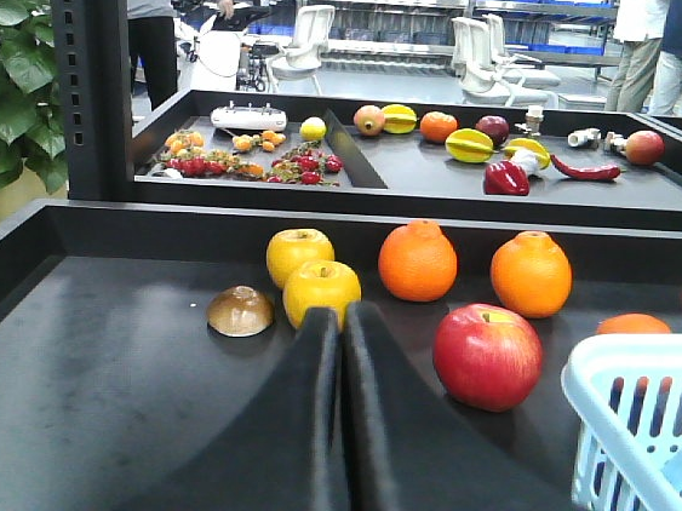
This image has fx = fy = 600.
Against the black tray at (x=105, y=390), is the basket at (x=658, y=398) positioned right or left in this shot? right
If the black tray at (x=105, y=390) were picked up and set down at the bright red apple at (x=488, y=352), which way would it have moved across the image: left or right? right
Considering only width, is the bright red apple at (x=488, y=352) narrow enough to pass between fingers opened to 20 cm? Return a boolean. True
